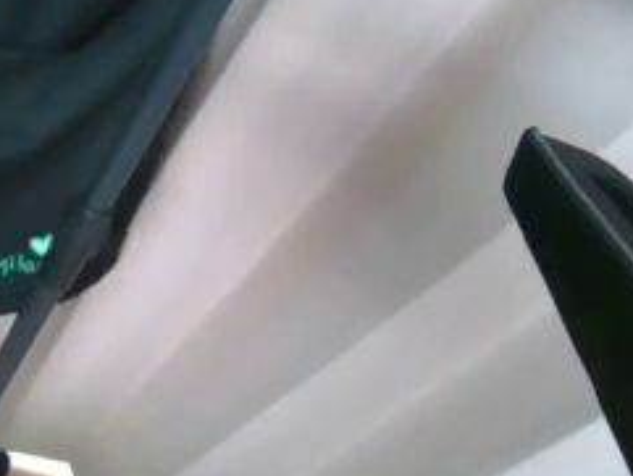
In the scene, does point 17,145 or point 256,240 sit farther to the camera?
point 256,240

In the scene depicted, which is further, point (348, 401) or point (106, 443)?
point (106, 443)

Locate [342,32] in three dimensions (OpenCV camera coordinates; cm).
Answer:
(1.9, -15.9, 67.6)

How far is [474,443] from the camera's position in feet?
2.642

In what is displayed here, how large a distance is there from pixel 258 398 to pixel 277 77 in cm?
36.5

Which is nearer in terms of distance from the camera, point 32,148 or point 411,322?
point 32,148

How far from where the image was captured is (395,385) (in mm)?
817

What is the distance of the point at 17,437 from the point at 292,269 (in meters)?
0.619

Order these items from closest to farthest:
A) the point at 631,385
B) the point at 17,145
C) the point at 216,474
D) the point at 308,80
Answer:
the point at 631,385, the point at 17,145, the point at 308,80, the point at 216,474

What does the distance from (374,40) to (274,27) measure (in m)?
0.079

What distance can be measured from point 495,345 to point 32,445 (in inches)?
29.99

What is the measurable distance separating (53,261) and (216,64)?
0.228 metres

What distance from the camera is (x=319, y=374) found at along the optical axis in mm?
854

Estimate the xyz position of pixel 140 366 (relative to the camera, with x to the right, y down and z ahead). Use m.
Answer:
(-0.215, 0.159, 1.030)

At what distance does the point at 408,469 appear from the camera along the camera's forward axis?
2.815ft

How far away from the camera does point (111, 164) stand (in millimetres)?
554

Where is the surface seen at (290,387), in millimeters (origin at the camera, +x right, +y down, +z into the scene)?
(-30, 153, 884)

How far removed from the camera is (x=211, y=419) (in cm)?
97.6

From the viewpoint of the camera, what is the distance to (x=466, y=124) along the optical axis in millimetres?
663

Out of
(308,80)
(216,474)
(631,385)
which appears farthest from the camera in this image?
(216,474)

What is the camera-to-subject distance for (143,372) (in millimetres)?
1036

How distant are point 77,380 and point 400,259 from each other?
20.83 inches

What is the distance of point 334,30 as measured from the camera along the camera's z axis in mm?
676
